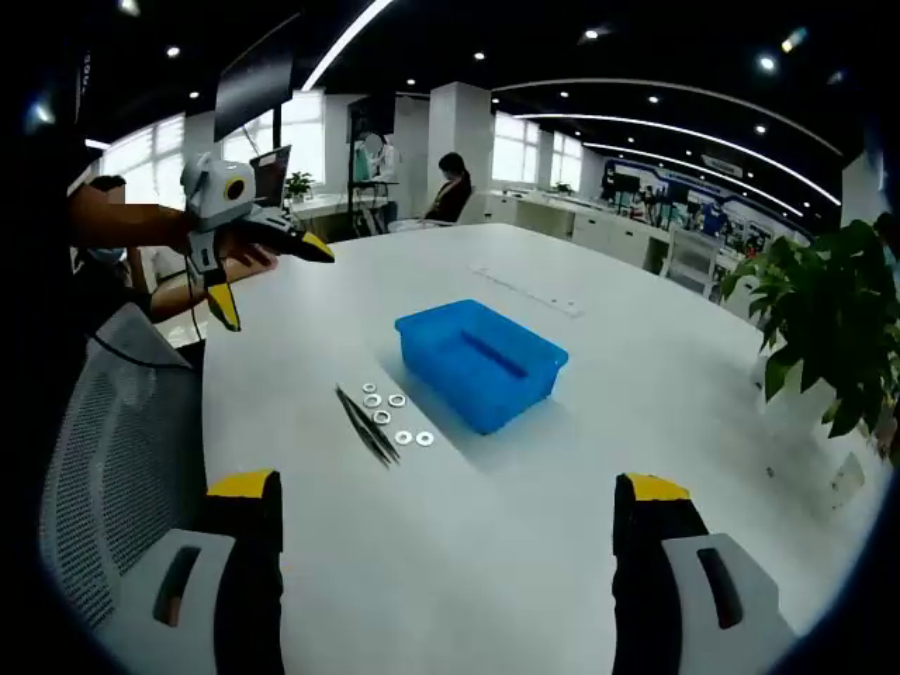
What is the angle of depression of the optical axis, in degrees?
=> approx. 31 degrees
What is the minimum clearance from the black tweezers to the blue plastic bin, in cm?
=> approx. 6.8 centimeters
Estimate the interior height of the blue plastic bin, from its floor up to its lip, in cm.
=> approx. 5.0 centimeters
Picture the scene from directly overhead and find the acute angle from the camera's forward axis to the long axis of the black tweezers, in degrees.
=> approx. 47 degrees
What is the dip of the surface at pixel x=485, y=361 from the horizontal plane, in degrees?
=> approx. 2 degrees
